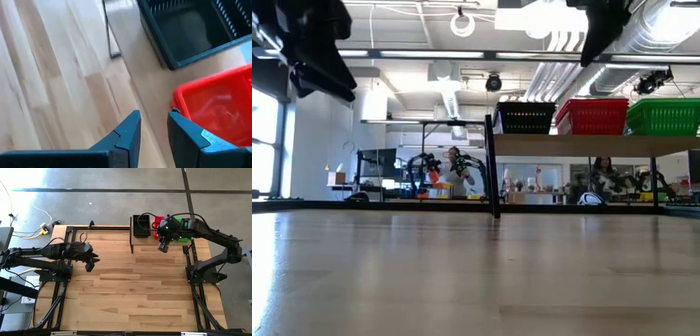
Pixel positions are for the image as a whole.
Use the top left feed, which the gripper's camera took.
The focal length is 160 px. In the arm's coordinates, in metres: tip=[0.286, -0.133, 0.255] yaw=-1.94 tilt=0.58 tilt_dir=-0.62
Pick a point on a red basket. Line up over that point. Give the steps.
Red basket: at (240, 103)
Spot straight below the gripper: (125, 120)
Error right in the picture ≈ 0.164 m
Error up in the picture ≈ 0.024 m
Picture right, in the arm's axes = (cos(yaw), sin(yaw)) = (cos(-1.94), sin(-1.94)) = (-0.361, -0.933)
Picture up, in the arm's axes = (-sin(yaw), cos(yaw)) = (0.933, -0.361)
Move = error right × picture right + error up × picture up = 0.164 × (-0.361, -0.933) + 0.024 × (0.933, -0.361) = (-0.037, -0.162) m
Target = tip + move = (0.286, -0.133) + (-0.037, -0.162) = (0.249, -0.295) m
Length of the move = √((-0.037)² + (-0.162)²) = 0.166 m
Lined up before moving (within 0.02 m)? 0.166 ≥ 0.02, so no
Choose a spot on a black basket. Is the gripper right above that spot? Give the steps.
Black basket: at (201, 29)
Spot straight below the gripper: (125, 120)
Error right in the picture ≈ 0.110 m
Error up in the picture ≈ 0.145 m
Picture right, in the arm's axes = (cos(yaw), sin(yaw)) = (cos(-1.94), sin(-1.94)) = (-0.361, -0.933)
Picture up, in the arm's axes = (-sin(yaw), cos(yaw)) = (0.933, -0.361)
Move = error right × picture right + error up × picture up = 0.110 × (-0.361, -0.933) + 0.145 × (0.933, -0.361) = (0.096, -0.155) m
Target = tip + move = (0.286, -0.133) + (0.096, -0.155) = (0.382, -0.288) m
Length of the move = √(0.096² + (-0.155)²) = 0.182 m
Lined up (within 0.02 m)? 0.182 ≥ 0.02, so no
